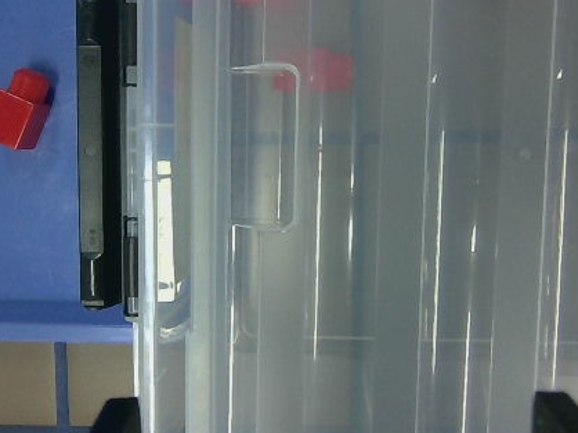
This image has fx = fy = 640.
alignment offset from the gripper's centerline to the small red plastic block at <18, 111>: 8.1 inches left, then 2.8 inches up.
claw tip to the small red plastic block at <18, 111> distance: 15.0 inches.
